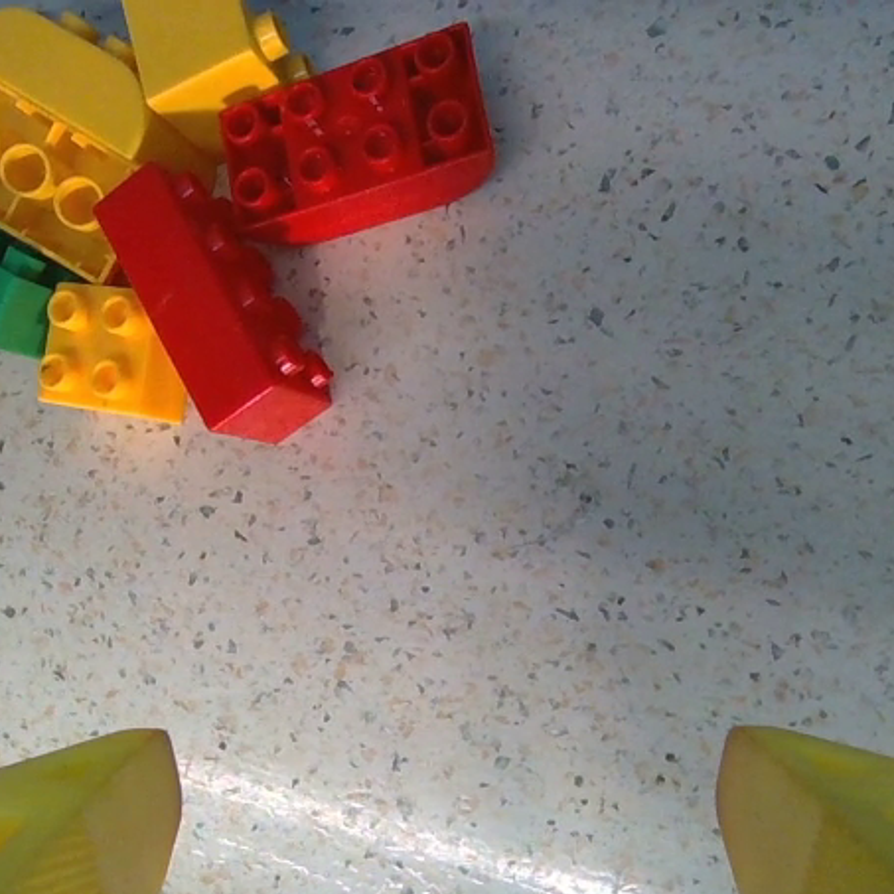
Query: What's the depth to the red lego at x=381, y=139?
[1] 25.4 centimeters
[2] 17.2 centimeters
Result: 2
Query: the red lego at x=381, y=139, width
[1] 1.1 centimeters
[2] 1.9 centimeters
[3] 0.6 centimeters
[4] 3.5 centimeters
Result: 4
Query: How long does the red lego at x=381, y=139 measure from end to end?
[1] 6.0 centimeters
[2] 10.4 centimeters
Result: 1
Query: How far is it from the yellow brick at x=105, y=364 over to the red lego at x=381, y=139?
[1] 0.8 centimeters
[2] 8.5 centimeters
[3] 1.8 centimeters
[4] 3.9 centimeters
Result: 2
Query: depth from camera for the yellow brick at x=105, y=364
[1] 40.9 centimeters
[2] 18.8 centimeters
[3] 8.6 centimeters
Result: 2
